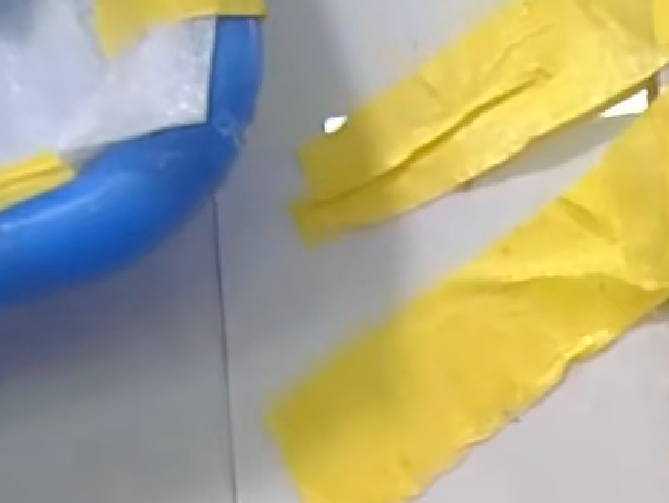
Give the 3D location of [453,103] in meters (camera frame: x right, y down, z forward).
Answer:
(0.016, -0.020, 0.149)

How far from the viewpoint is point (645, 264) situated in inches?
5.58

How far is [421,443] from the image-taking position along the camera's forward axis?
145 millimetres

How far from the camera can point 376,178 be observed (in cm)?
14.9

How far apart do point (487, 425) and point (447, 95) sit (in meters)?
0.045

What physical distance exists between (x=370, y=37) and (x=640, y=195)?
0.140 ft

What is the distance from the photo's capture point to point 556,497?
5.55 inches

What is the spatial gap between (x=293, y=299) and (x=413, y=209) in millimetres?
20

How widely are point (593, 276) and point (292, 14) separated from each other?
5.4 cm

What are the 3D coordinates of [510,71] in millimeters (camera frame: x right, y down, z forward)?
(24, -25, 149)

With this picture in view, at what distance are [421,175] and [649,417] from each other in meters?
0.044

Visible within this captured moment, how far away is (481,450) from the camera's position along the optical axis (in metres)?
0.143

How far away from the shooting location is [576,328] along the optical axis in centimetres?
14.3

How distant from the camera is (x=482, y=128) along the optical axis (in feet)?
0.485

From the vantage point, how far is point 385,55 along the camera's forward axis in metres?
0.151

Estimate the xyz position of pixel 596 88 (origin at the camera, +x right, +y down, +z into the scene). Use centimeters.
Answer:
(3.5, -2.2, 14.4)

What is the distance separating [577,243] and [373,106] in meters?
0.033

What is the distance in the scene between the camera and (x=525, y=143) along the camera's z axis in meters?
0.145
